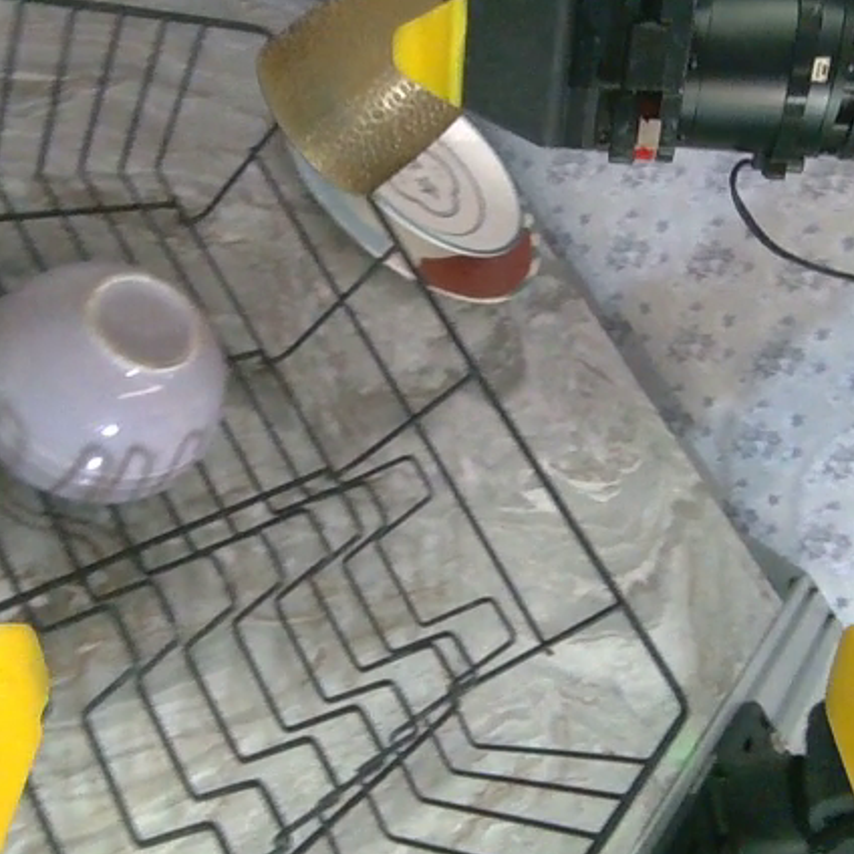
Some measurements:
I need the olive-brown dimpled cup lined up with the gripper without moving the gripper. Should I move it left or right, as it appears in the image? Format: JSON
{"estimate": "right"}
Horizontally in the photo, is the path from the glossy glazed lilac bowl near (99, 367) to the olive-brown dimpled cup to the right or to the left? Format: JSON
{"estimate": "right"}
Where is the olive-brown dimpled cup vertically in the frame compared to the glossy glazed lilac bowl near (99, 367), up or down? Format: JSON
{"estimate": "up"}
